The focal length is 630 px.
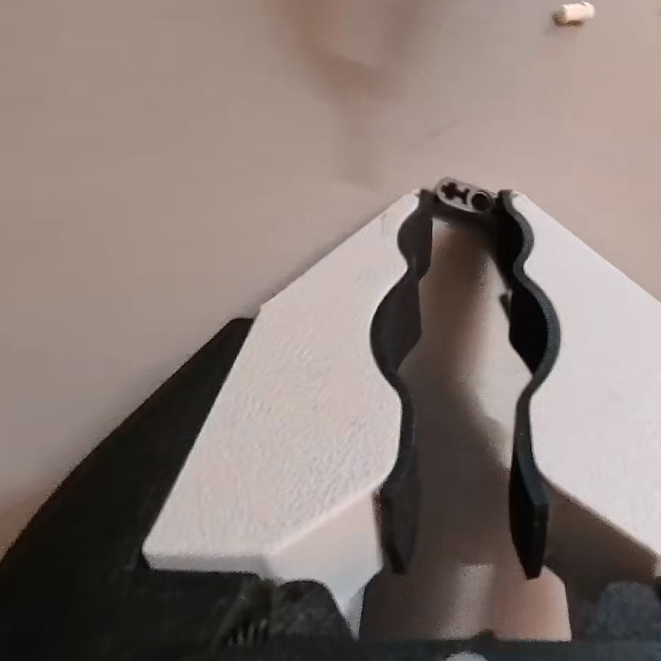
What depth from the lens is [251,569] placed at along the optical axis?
0.069 metres

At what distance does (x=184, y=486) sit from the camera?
7.7cm

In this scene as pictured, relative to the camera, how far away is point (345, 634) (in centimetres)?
6.1

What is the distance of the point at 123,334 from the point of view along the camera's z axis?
14.2cm

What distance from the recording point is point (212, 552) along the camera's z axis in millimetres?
71

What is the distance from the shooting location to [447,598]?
0.140m

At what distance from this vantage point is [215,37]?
0.155 m
